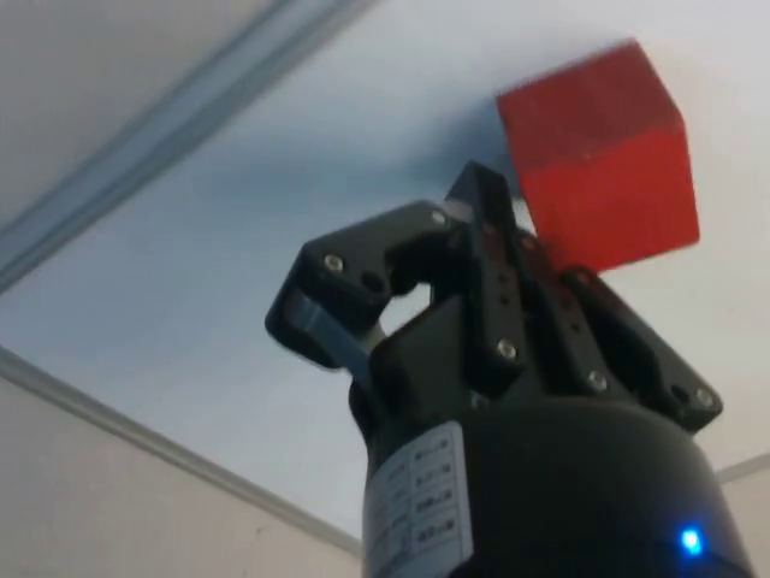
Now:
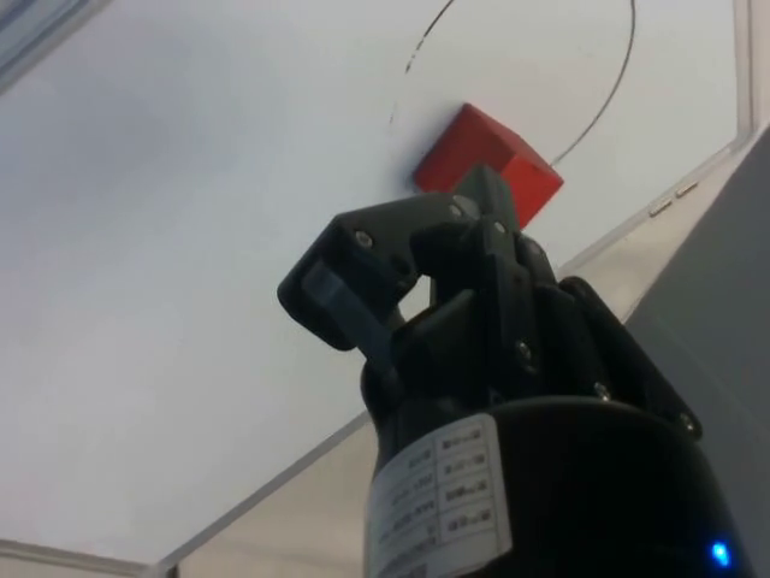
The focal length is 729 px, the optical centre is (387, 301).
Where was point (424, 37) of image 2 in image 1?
out of view
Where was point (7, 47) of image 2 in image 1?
out of view
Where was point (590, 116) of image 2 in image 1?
out of view
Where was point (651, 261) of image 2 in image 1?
out of view
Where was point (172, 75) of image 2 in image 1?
out of view
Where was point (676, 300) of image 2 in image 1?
out of view
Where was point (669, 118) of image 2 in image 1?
out of view
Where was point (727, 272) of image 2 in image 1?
out of view
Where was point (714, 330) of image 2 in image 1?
out of view
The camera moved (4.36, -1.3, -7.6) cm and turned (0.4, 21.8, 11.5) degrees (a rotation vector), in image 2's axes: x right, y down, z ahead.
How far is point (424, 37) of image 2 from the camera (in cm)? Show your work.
In image 1: out of view, so can't triangulate
Depth by eye ~ 35.3 cm
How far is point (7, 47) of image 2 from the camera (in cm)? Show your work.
In image 1: out of view, so can't triangulate
Depth by eye ~ 27.2 cm
